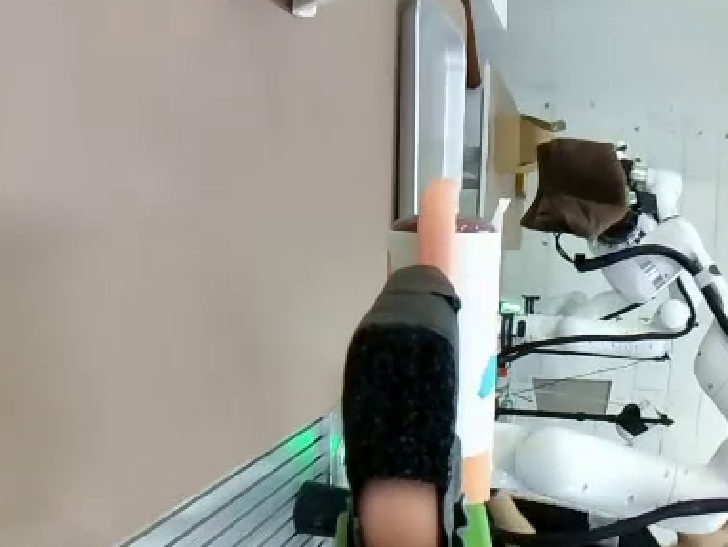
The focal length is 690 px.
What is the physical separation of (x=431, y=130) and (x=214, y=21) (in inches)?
23.30

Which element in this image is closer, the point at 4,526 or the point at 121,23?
the point at 4,526

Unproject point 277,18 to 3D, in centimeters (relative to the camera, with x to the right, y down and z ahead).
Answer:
(-6.9, -20.3, 51.8)

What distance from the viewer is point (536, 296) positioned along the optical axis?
3.678 metres

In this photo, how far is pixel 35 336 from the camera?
29.9 cm

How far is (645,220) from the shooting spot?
3.651 feet

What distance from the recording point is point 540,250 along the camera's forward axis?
3.664 m

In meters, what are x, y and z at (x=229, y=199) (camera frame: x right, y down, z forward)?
(-0.093, -0.053, 0.471)

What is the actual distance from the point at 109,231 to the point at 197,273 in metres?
0.092

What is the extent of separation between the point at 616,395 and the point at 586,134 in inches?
64.16

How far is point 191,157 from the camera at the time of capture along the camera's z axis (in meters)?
0.423

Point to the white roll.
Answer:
(473, 321)

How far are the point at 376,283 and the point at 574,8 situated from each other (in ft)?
12.779

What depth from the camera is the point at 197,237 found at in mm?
433

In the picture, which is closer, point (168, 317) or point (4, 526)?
point (4, 526)

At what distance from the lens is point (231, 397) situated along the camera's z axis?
48.3 centimetres

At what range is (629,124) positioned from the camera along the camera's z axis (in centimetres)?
395.7

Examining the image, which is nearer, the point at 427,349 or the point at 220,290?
the point at 427,349

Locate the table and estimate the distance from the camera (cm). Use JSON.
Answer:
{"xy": [60, 263], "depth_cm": 31.5}
